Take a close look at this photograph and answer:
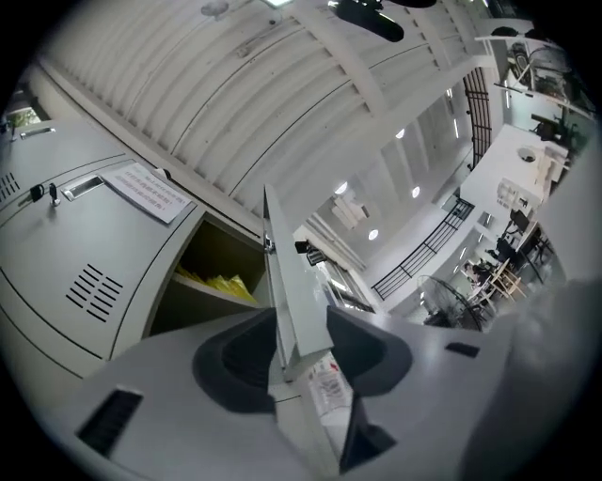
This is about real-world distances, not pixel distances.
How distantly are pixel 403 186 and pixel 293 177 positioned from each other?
219.61 inches

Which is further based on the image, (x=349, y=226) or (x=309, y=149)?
(x=349, y=226)

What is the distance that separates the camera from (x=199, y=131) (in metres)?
0.931

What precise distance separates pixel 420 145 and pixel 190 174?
6998 millimetres

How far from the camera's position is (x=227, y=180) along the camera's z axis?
1.287 meters

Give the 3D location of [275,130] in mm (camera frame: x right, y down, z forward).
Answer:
(-255, -1033, 1135)

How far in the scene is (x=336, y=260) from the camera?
5.988 m

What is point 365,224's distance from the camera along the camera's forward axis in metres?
5.582

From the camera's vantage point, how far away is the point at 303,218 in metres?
1.489

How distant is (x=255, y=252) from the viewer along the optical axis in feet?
1.709

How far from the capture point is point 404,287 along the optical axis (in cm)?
546.4

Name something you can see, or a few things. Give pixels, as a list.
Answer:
- door (292, 283)

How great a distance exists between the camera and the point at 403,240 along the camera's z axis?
6140mm

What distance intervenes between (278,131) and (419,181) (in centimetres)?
681.1

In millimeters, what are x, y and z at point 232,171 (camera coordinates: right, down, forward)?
(-688, -676, 1251)

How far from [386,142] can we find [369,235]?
535.5 centimetres

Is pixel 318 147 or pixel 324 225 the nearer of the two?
pixel 318 147

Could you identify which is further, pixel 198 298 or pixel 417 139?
pixel 417 139
